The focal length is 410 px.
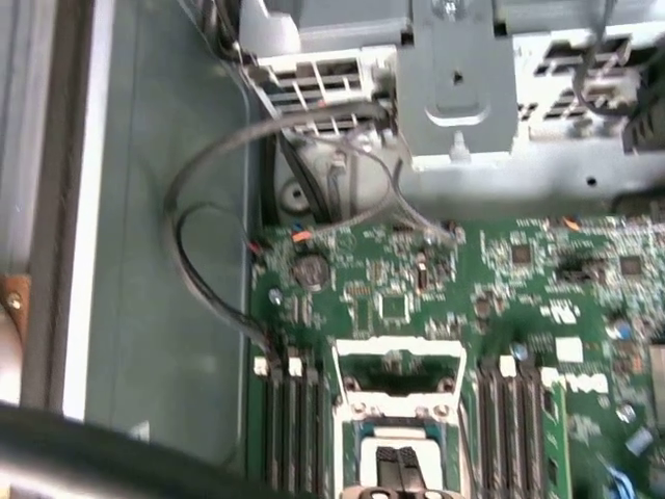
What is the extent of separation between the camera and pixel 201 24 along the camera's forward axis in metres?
0.194

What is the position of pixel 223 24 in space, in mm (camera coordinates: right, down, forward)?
(-50, -105, 186)

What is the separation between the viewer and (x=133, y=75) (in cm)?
14.5

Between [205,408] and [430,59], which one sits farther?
[205,408]

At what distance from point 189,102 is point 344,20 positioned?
0.078 meters

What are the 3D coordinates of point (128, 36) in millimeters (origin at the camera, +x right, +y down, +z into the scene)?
(-72, -76, 142)

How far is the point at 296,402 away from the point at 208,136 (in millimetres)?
154

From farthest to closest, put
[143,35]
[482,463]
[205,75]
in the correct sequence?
[482,463]
[205,75]
[143,35]

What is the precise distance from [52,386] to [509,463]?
218 mm

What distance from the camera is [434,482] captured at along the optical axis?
21.9 cm

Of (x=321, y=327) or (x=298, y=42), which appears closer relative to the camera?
(x=298, y=42)

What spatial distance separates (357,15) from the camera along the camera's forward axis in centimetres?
17.6

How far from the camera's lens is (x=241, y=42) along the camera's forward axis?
0.606 ft

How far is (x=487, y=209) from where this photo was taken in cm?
25.6

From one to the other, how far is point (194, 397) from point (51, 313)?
8.9 centimetres

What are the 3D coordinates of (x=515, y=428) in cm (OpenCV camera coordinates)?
(9.9, 9.5, 22.1)

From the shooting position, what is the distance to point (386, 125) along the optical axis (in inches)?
7.72

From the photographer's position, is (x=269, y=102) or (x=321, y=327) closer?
(x=269, y=102)

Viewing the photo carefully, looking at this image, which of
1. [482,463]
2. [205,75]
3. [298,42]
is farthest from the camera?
[482,463]

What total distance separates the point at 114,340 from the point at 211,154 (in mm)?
81

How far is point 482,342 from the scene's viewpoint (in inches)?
9.16

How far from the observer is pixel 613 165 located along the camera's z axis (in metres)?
0.248

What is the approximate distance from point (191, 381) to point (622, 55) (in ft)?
0.794
